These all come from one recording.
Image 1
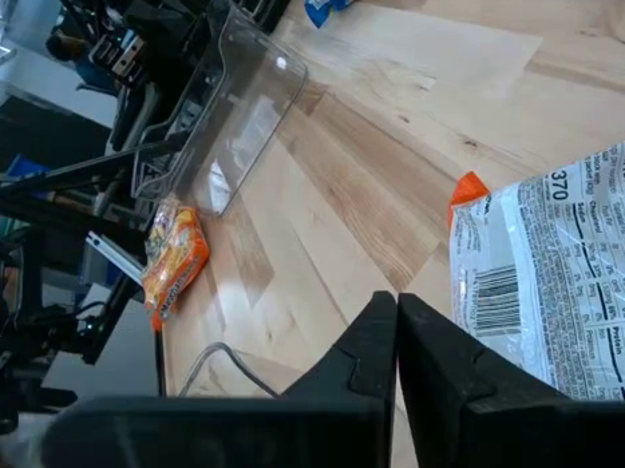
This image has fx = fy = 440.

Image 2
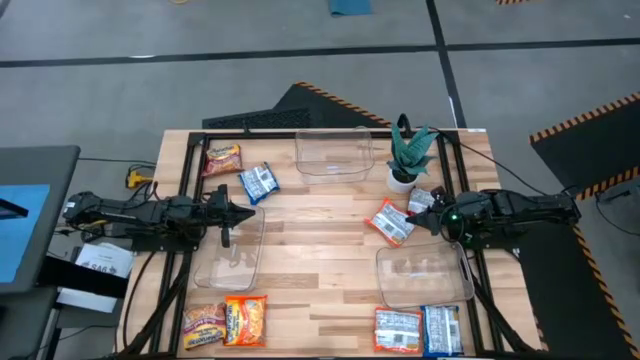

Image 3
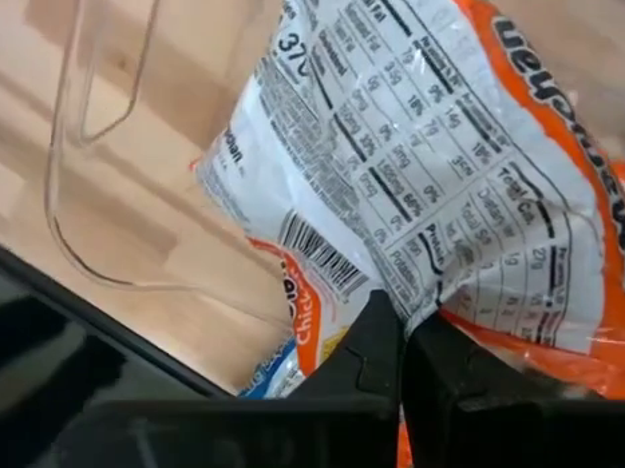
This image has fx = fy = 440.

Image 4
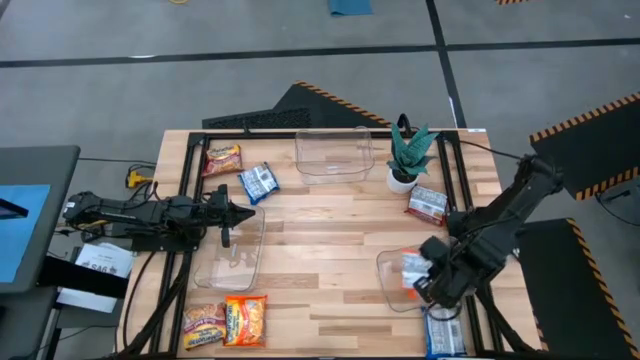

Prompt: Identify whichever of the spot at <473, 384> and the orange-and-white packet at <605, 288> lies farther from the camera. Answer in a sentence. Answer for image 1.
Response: Of the two, the spot at <473, 384> and the orange-and-white packet at <605, 288>, the farther is the orange-and-white packet at <605, 288>.

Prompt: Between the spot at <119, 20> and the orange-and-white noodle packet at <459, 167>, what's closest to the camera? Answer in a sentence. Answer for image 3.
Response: Weighing the spot at <119, 20> against the orange-and-white noodle packet at <459, 167> for camera distance, the nearer is the orange-and-white noodle packet at <459, 167>.

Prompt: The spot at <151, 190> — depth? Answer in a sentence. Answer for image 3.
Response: From where the picture was taken, the spot at <151, 190> is about 274 millimetres away.

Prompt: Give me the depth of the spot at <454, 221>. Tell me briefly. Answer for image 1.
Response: The spot at <454, 221> sits 210 millimetres from the camera.

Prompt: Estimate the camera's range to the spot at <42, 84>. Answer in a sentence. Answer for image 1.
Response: The distance between the lens and the spot at <42, 84> is 4389 millimetres.

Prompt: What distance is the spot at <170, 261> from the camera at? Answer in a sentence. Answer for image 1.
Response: Seen from the camera, the spot at <170, 261> lies at a depth of 592 millimetres.

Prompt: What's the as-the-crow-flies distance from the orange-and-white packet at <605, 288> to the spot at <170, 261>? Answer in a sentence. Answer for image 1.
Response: The straight-line distance between the orange-and-white packet at <605, 288> and the spot at <170, 261> is 532 millimetres.

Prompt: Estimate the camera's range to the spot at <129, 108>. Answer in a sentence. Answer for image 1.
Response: The range from the camera to the spot at <129, 108> is 1132 millimetres.

